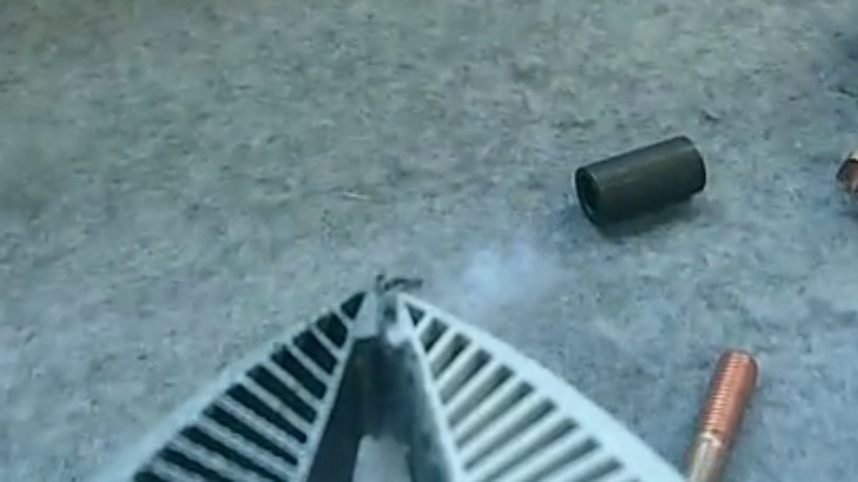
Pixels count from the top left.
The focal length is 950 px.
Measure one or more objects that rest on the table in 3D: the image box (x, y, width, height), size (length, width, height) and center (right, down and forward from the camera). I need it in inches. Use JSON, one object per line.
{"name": "black cylinder", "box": [575, 135, 131, 91], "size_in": [1.4, 0.6, 0.6], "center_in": [2.4, -0.6, 10.9]}

